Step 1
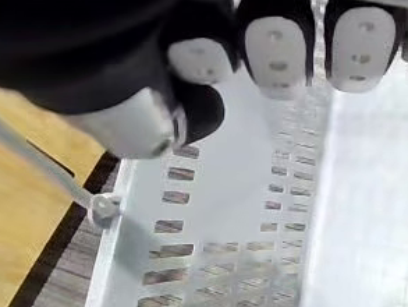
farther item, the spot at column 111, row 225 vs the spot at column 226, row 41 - the spot at column 111, row 225
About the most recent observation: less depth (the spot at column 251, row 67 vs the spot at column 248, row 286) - the spot at column 251, row 67
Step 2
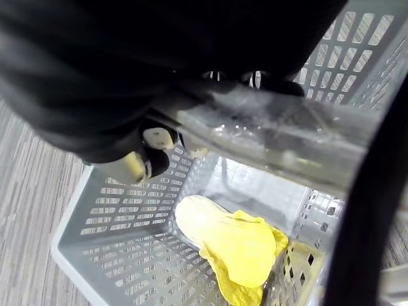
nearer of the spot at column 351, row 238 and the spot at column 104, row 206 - the spot at column 351, row 238
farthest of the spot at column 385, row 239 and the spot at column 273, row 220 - the spot at column 273, row 220
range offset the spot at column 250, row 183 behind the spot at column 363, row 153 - 28.8 centimeters
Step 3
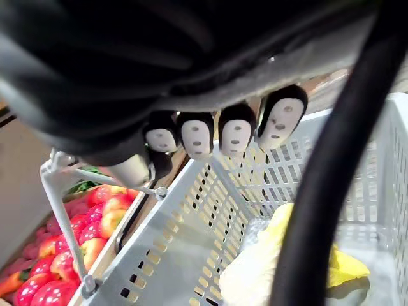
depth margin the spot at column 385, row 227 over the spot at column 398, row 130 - 8.0 centimeters
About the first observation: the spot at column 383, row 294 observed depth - 31.3 centimeters
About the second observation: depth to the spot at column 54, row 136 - 6.6 centimeters
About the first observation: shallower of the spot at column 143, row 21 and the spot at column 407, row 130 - the spot at column 143, row 21
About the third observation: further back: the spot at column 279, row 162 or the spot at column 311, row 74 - the spot at column 279, row 162
